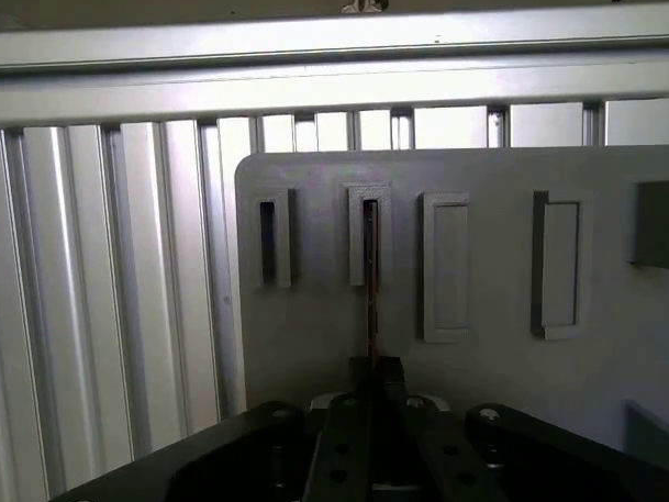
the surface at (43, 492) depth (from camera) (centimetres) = 19.3
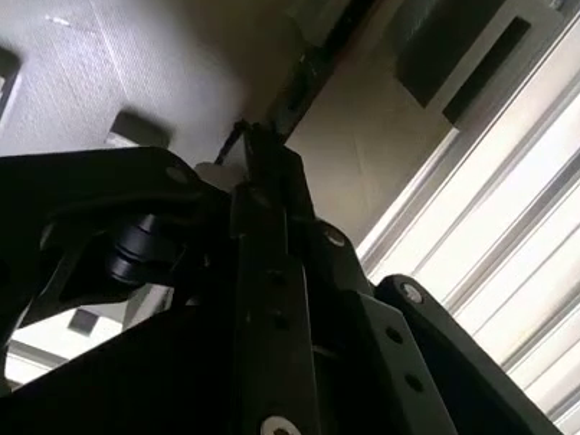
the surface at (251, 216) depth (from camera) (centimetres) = 10.8
